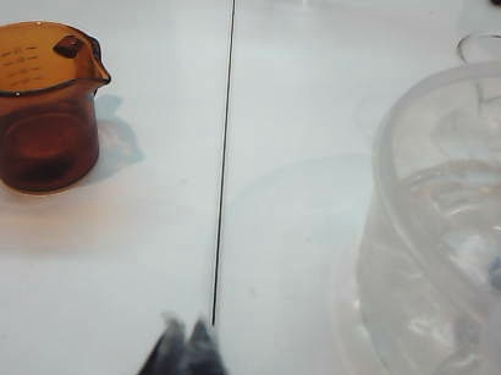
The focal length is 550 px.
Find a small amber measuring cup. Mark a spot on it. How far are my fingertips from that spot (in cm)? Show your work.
Where the fingertips would meet: at (189, 331), depth ~ 9.6 cm
Small amber measuring cup: at (32, 75), depth ~ 27.6 cm
Forward = object depth - fingertip depth = 27.6 - 9.6 = 18.0 cm
Right of the fingertips ~ -9.5 cm
Down from the fingertips ~ -5.7 cm
Total distance = sqrt(forward**2 + right**2 + down**2) = sqrt(18.0**2 + (-9.5)**2 + (-5.7)**2) = 21.1 cm
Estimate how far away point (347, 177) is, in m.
0.286
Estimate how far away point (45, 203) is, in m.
0.260
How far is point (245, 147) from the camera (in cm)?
29.9
